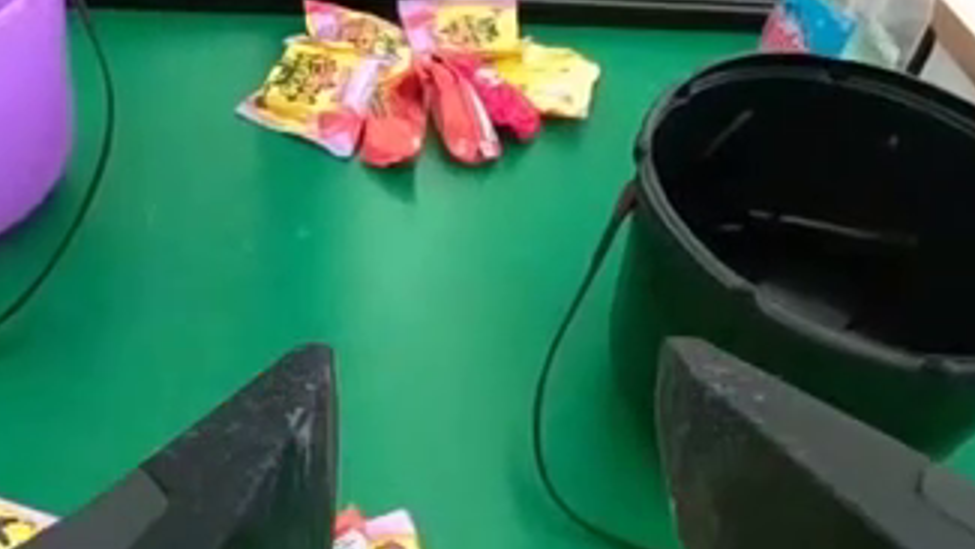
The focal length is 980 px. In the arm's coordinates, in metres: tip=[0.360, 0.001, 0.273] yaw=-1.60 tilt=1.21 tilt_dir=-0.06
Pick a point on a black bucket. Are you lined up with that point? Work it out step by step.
Black bucket: pixel (865, 241)
Where the gripper would land if lowered vertically: below the picture
Error right in the picture ≈ 0.229 m
Error up in the picture ≈ 0.278 m
Picture right, in the arm's axes = (cos(yaw), sin(yaw)) = (cos(-1.60), sin(-1.60)) = (-0.029, -1.000)
Picture up, in the arm's axes = (-sin(yaw), cos(yaw)) = (1.000, -0.029)
Move = error right · picture right + error up · picture up = 0.229 · (-0.029, -1.000) + 0.278 · (1.000, -0.029) = (0.271, -0.237) m
New position = tip + move = (0.360, 0.001) + (0.271, -0.237) = (0.631, -0.236) m
Distance to move = √(0.271² + (-0.237)²) = 0.360 m
Lined up (within 0.02 m)? 0.360 ≥ 0.02, so no
